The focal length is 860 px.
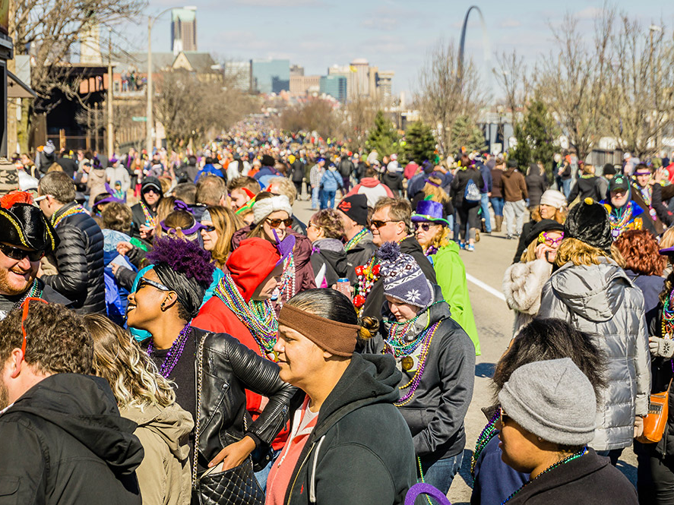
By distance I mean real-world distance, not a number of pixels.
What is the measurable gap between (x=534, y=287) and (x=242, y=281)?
7.25ft

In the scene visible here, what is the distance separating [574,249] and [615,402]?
0.97 m

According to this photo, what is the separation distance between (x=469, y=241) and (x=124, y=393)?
16.8 metres

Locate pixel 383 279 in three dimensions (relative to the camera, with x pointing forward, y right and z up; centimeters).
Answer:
(460, 25, -15)

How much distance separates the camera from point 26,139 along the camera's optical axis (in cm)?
2558

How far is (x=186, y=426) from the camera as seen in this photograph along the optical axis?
3.36 meters

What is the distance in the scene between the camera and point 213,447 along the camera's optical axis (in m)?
3.94

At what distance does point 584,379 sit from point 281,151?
177 ft

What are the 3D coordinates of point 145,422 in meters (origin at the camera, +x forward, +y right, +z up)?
(3.17, -0.70, -0.62)

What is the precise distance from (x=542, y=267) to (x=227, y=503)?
11.0 feet

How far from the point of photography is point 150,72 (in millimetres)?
37586

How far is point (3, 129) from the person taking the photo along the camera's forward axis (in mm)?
8561

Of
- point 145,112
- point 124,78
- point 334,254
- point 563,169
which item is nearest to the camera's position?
point 334,254

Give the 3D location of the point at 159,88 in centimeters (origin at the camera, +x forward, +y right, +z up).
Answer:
(6366, -1293, 1200)

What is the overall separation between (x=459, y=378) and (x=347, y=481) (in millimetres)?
1746

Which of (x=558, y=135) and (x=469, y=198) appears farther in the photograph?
(x=558, y=135)

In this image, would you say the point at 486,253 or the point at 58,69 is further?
the point at 58,69

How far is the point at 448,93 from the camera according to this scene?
42565mm

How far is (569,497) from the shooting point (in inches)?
102

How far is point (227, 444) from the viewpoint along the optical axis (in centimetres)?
402

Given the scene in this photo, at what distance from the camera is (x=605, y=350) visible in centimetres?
448

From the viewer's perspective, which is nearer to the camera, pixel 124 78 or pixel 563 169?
pixel 563 169

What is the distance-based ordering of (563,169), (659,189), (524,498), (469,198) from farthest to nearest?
(563,169)
(469,198)
(659,189)
(524,498)
